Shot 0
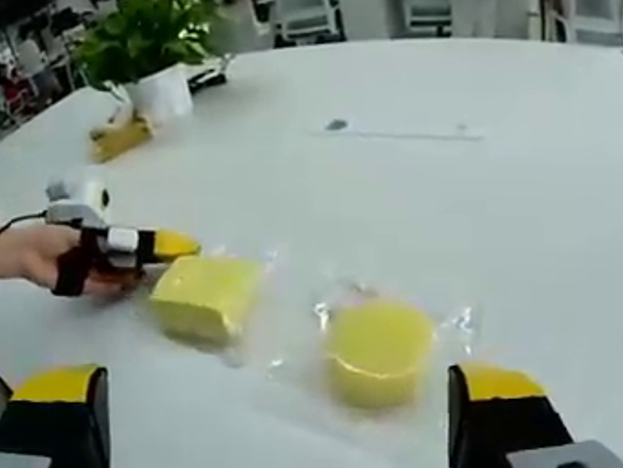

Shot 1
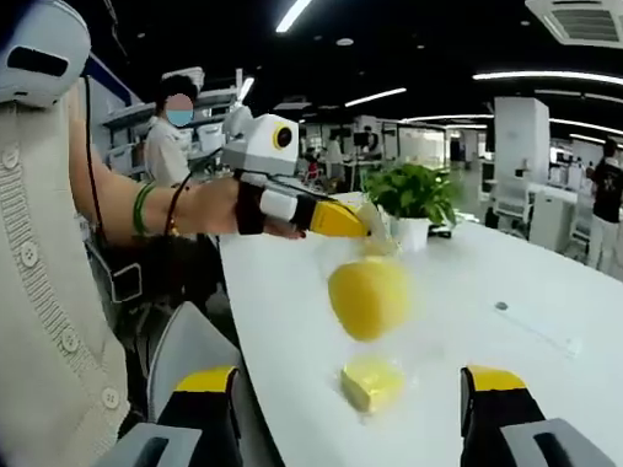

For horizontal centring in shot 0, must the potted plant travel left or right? right
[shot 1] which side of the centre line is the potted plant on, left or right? right
